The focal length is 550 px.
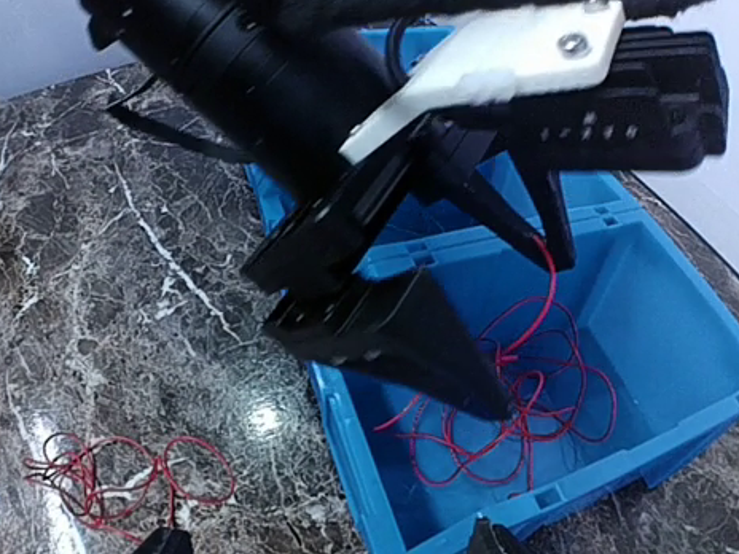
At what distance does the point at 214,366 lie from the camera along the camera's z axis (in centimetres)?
36.8

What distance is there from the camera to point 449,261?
29.5cm

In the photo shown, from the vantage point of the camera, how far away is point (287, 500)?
12.11 inches

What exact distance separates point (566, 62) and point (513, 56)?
14 millimetres

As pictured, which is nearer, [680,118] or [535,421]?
[680,118]

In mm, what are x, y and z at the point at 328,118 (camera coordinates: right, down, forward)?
(-11, -45, 152)

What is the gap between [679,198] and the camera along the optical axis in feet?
1.815

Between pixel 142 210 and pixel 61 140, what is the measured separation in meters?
0.193

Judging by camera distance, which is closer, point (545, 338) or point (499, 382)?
point (499, 382)

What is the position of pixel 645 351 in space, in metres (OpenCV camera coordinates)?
(0.195, 0.051, 0.350)

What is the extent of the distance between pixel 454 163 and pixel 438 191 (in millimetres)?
10

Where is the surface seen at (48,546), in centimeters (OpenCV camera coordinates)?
(-19.3, 16.7, 26.5)

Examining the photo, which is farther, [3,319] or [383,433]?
[3,319]

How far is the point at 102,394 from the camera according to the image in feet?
1.129

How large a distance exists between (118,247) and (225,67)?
34.5cm

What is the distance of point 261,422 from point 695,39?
32.0 centimetres

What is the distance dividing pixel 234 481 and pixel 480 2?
29.6cm

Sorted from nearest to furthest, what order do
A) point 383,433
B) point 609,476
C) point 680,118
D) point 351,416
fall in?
point 680,118, point 609,476, point 351,416, point 383,433

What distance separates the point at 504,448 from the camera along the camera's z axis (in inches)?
13.31

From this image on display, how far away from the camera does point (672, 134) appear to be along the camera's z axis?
0.323ft

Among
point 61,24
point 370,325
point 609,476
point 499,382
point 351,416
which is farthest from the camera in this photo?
point 61,24

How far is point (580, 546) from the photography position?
0.295m

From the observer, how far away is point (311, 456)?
329mm
